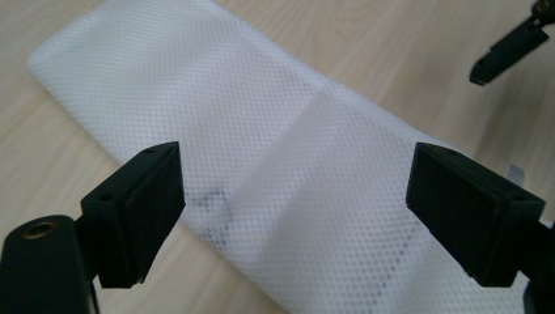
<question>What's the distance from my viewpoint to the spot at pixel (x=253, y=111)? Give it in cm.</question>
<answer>22.4 cm</answer>
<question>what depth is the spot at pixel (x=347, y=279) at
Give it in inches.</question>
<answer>7.0 in</answer>
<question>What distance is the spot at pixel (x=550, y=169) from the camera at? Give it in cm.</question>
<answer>21.3 cm</answer>
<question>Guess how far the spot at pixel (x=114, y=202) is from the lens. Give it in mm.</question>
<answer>66 mm</answer>
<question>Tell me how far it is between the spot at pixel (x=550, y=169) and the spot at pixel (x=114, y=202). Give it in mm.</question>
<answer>285 mm</answer>
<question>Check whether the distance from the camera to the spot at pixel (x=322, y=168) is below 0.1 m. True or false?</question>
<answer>false</answer>
